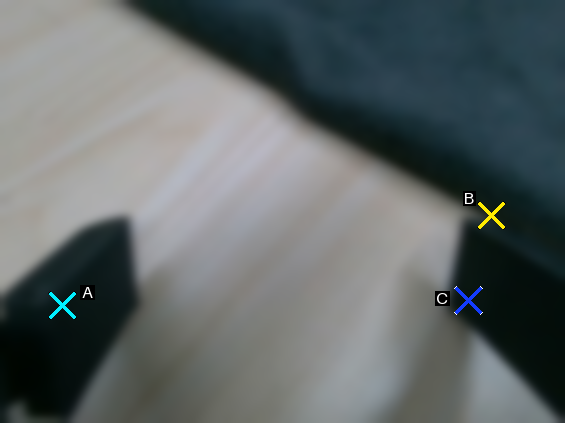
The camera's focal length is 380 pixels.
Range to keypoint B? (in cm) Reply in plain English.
Roughly 11.5 centimeters.
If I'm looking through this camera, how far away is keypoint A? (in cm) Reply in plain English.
Its depth is about 5.9 centimeters.
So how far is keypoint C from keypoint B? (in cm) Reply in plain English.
They're about 4.0 centimeters apart.
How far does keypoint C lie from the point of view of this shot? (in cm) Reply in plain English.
8.6 centimeters.
